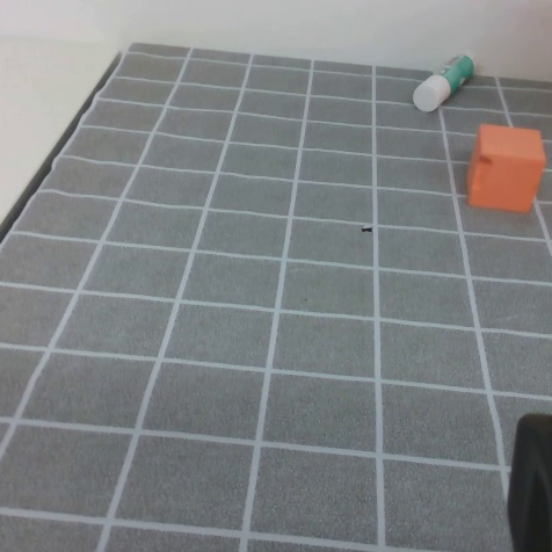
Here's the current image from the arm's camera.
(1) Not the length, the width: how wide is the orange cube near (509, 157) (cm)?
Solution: It's about 4.0 cm across.
